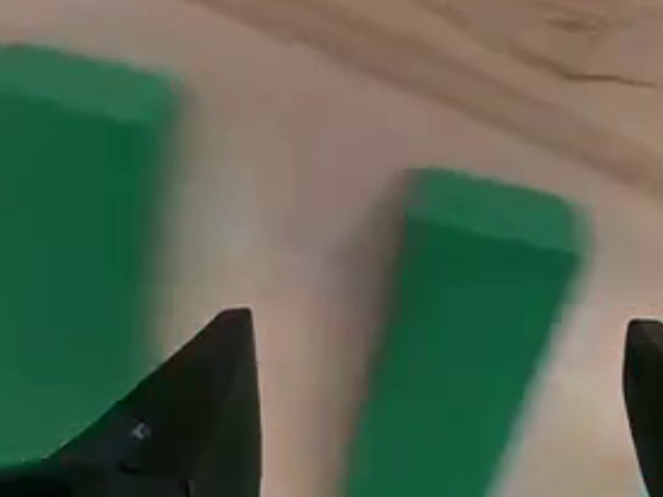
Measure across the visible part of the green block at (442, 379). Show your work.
True span: about 2.4 cm
Endpoints: (375, 364), (523, 398)
Span in the image = sqrt((523 - 375)^2 + (398 - 364)^2) = 152 px
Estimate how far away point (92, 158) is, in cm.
10.4
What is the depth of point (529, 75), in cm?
10.5
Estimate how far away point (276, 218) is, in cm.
11.9
